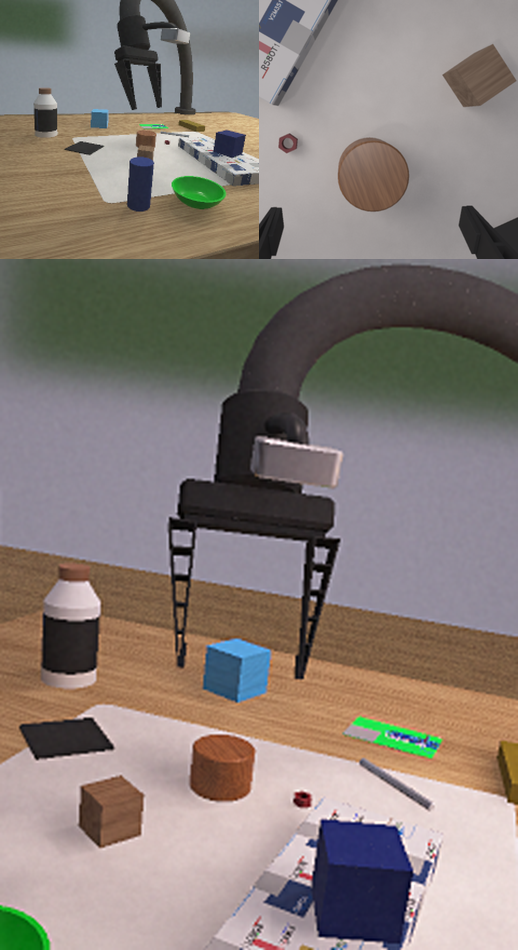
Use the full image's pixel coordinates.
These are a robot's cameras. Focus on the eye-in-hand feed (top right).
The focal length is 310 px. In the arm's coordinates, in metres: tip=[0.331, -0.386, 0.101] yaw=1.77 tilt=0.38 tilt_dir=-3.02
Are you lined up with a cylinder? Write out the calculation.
Cylinder: pixel (372, 175)
Where the gripper would land: (363, 189)
Offset right in the picture: about 0.006 m
Offset up in the picture: about 0.009 m
Picture right, in the arm's axes = (cos(yaw), sin(yaw)) = (cos(1.77), sin(1.77)) = (-0.198, 0.980)
Picture up, in the arm's axes = (-sin(yaw), cos(yaw)) = (-0.980, -0.198)
Move = offset right * picture right + offset up * picture up = 0.006 * (-0.198, 0.980) + 0.009 * (-0.980, -0.198) = (-0.010, 0.004) m
Goal = tip + move = (0.331, -0.386) + (-0.010, 0.004) = (0.321, -0.382) m
Distance to move = sqrt((-0.010)^2 + 0.004^2) = 0.011 m
Lined up (within 0.02 m)? 0.011 < 0.02, so yes
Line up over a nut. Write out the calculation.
Nut: pixel (282, 145)
Where the gripper would land: (363, 189)
Offset right in the picture: about -0.058 m
Offset up in the picture: about 0.026 m
Picture right, in the arm's axes = (cos(yaw), sin(yaw)) = (cos(1.77), sin(1.77)) = (-0.198, 0.980)
Picture up, in the arm's axes = (-sin(yaw), cos(yaw)) = (-0.980, -0.198)
Move = offset right * picture right + offset up * picture up = -0.058 * (-0.198, 0.980) + 0.026 * (-0.980, -0.198) = (-0.014, -0.062) m
Goal = tip + move = (0.331, -0.386) + (-0.014, -0.062) = (0.317, -0.448) m
Distance to move = sqrt((-0.014)^2 + (-0.062)^2) = 0.064 m
Lined up to begin with (within 0.02 m)? 0.064 >= 0.02, so no
